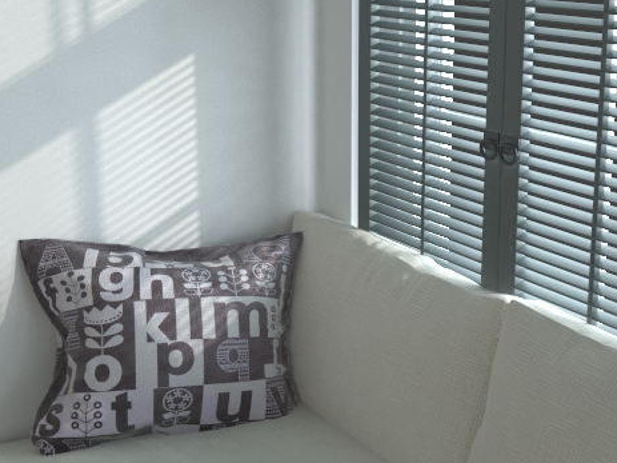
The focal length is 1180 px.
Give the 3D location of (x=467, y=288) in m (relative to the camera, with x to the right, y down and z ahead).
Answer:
(0.26, 0.09, 1.92)

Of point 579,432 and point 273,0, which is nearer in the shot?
point 579,432

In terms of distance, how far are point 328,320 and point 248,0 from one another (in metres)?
0.63

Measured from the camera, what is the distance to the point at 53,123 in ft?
6.94

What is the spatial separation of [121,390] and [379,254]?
1.68 ft

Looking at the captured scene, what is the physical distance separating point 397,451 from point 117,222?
2.24 ft

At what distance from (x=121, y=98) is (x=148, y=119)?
67mm

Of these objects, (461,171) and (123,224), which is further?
(123,224)

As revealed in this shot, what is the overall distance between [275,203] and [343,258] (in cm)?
25

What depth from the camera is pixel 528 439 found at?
1665 mm

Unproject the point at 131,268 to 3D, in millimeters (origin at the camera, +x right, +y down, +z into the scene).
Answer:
(-319, 67, 2137)

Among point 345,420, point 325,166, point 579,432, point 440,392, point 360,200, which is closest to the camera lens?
point 579,432

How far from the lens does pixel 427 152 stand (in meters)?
2.05

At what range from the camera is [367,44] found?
7.09ft

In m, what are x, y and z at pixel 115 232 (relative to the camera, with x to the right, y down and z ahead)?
(-0.36, 0.00, 2.22)

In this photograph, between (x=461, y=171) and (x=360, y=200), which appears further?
(x=360, y=200)

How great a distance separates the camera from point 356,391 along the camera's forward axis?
6.74ft

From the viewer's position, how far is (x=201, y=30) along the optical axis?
222 cm

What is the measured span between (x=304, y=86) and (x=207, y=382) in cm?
63

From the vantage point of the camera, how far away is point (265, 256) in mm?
2246

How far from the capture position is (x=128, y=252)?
7.15 feet

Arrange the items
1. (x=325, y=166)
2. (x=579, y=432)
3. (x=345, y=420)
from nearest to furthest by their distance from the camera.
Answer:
(x=579, y=432)
(x=345, y=420)
(x=325, y=166)

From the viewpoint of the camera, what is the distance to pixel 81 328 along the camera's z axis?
2.09 metres
